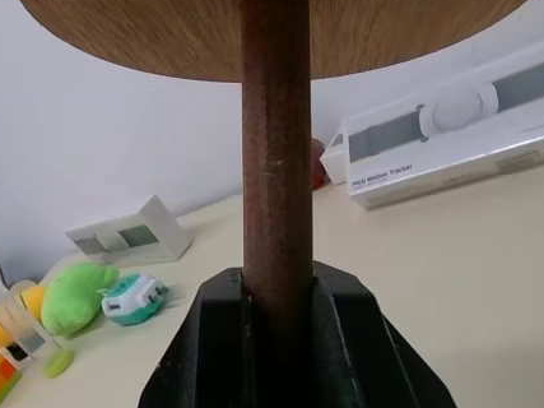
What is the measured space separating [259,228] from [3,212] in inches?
32.79

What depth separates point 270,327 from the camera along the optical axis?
0.082 m

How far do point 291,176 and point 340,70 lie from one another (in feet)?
0.198

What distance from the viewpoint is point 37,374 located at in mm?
525

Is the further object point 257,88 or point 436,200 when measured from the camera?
point 436,200

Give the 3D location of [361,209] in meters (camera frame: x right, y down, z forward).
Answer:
(0.079, 0.006, 0.463)

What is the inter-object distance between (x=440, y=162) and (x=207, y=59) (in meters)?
0.311

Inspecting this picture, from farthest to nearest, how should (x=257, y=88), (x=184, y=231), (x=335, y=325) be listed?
1. (x=184, y=231)
2. (x=257, y=88)
3. (x=335, y=325)

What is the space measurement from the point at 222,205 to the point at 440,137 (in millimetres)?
304

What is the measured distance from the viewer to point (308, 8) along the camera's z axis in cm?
10.0

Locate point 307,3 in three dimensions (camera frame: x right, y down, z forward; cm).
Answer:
(0.7, -3.8, 9.9)

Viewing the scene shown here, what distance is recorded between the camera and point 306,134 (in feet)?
0.303

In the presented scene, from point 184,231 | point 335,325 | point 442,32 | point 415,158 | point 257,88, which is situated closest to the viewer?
point 335,325

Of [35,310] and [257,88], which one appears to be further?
[35,310]

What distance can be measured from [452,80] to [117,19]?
1.193 feet

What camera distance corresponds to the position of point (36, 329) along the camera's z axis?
49.4 cm

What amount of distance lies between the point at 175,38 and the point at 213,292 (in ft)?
0.206

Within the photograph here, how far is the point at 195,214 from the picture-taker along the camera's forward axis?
657 millimetres

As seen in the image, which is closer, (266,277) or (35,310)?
(266,277)

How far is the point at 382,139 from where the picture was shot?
439 mm

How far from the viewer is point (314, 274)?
8.8cm

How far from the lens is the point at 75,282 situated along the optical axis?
0.556 meters

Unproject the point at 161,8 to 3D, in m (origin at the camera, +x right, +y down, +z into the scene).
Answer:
(-0.022, -0.039, 0.100)
